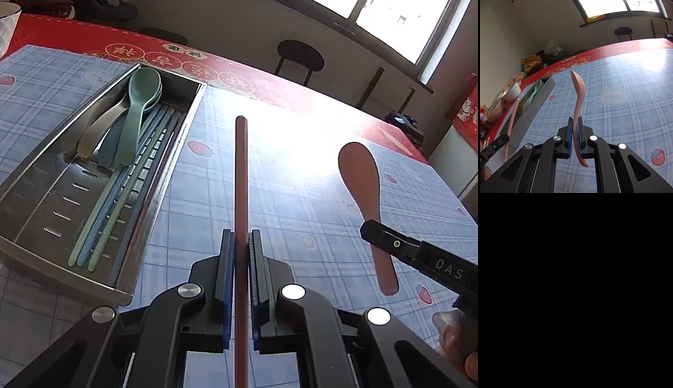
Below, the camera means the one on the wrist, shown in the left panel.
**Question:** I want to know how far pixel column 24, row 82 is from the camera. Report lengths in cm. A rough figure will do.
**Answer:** 25 cm

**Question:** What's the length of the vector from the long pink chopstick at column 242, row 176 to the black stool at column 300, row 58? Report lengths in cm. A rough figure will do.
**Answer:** 128 cm

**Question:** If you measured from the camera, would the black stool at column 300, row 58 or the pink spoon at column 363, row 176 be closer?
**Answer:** the pink spoon

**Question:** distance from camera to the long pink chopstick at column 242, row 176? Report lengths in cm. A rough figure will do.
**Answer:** 14 cm

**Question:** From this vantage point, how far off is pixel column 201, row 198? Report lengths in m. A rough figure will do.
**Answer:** 0.24 m

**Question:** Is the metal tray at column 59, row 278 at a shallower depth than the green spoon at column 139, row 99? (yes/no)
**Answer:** yes

